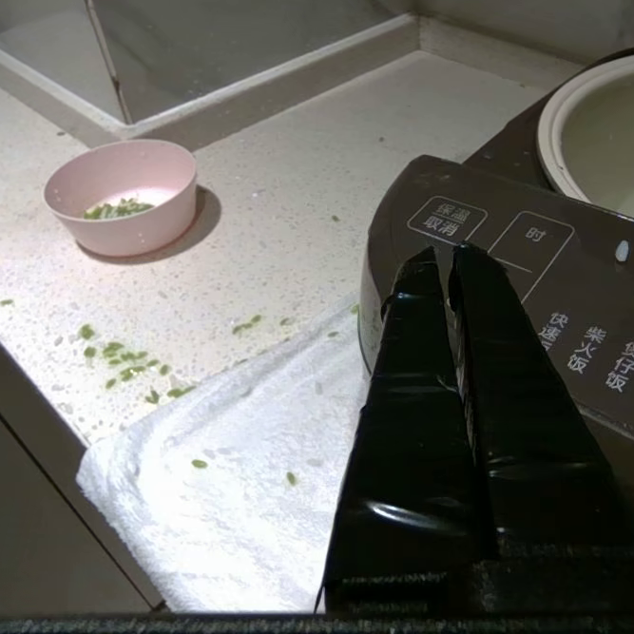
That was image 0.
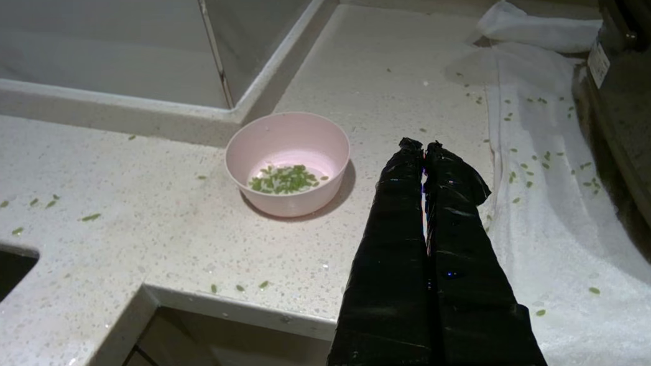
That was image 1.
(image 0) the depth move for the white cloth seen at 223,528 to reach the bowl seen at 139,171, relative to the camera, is farther
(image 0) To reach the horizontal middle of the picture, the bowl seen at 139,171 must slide right.
